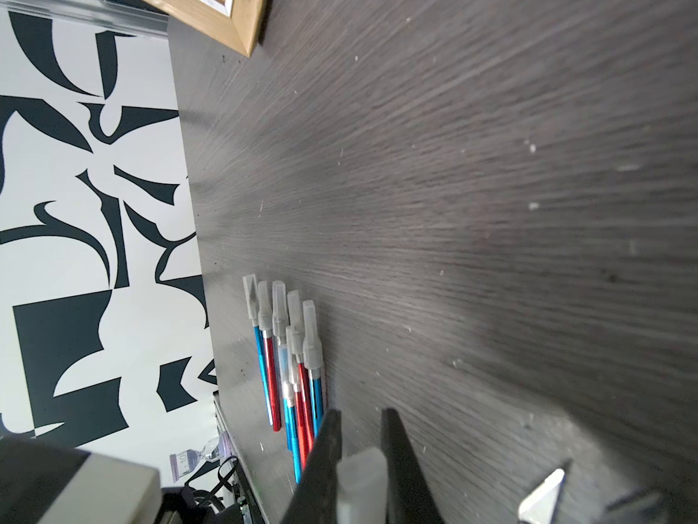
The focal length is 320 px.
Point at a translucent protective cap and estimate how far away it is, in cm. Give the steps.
Pixel: (251, 277)
Opposite edges: (249, 275), (256, 325)
Apparent size = √((256 − 249)² + (325 − 275)²) = 50 px
Actual size ≈ 4.8 cm
Distance = focal length × actual size / apparent size = 320 × 4.8 / 50 = 30.7 cm
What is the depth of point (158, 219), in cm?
63.1
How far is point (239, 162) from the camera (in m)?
0.319
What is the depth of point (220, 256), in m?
0.477
